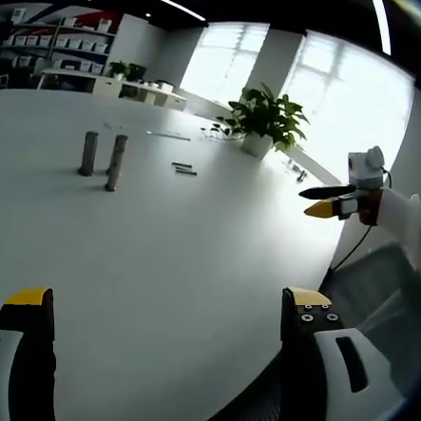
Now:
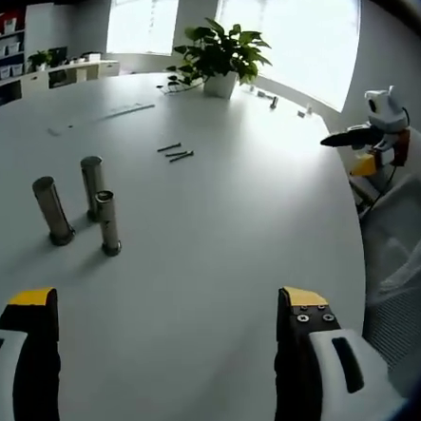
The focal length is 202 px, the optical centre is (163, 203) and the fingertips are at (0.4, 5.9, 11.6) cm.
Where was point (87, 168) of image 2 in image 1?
[119, 139]
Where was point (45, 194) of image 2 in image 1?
[90, 139]
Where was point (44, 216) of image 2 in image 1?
[82, 152]
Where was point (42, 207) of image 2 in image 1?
[85, 145]
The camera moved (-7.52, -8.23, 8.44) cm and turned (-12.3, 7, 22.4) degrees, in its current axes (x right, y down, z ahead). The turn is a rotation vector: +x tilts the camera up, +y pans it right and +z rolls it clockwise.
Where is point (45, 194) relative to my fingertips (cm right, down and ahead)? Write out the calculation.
Match in image 1: (90, 139)
Lens distortion: too large to triangulate
Depth ~ 13.8 cm
Right of the camera ~ -9.3 cm
Down from the camera ~ -0.7 cm
From the fingertips = (right, down, depth) - fingertips = (-9.3, -0.7, 13.8) - (0.4, 5.9, 11.6) = (-9.7, -6.6, 2.2) cm
Between the fingers? no
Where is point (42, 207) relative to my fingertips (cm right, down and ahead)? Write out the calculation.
Match in image 1: (85, 145)
Lens distortion: too large to triangulate
Depth ~ 14.5 cm
Right of the camera ~ -10.0 cm
Down from the camera ~ 0.3 cm
From the fingertips = (right, down, depth) - fingertips = (-10.0, 0.3, 14.5) - (0.4, 5.9, 11.6) = (-10.4, -5.6, 2.9) cm
Between the fingers? no
